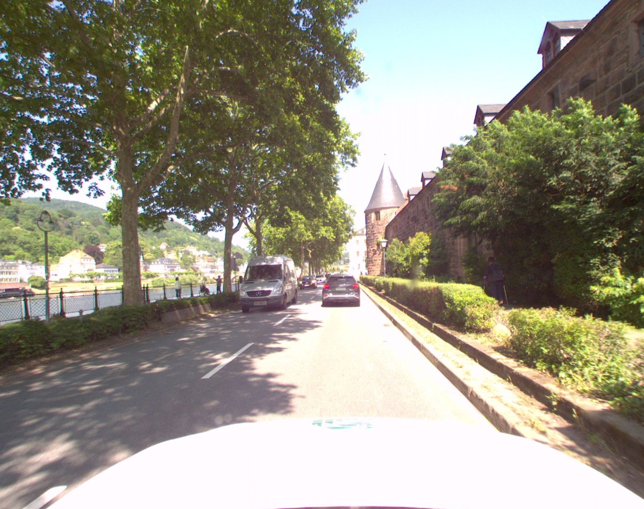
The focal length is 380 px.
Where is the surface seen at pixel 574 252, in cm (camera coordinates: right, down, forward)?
(661, -5, 981)

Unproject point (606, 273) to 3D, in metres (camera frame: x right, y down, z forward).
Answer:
(6.81, 0.46, 8.93)

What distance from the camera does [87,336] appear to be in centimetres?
931

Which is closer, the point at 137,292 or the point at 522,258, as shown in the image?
the point at 522,258

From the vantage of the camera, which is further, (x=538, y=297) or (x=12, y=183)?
(x=12, y=183)

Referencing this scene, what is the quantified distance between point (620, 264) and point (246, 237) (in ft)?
193

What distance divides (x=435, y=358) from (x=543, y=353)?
206cm

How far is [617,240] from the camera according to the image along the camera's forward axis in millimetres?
8815

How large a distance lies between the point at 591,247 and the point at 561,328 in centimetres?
661

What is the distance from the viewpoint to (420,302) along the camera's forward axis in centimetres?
1119

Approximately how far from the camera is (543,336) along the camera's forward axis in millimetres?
4574

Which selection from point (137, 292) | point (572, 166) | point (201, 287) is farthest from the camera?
point (201, 287)

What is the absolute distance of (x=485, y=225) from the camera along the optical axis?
13.3 m

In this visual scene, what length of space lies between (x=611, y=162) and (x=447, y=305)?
15.7 feet

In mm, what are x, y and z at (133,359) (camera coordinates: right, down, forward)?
(-3820, 2105, 7850)

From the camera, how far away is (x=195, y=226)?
121 feet

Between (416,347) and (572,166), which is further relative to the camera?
(572,166)

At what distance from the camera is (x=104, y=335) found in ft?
32.8

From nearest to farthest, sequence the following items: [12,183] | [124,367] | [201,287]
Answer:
[124,367]
[12,183]
[201,287]

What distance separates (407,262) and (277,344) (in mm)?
29557

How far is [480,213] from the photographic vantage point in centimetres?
1209

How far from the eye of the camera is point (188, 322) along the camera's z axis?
46.4ft

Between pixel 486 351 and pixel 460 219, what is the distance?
351 inches
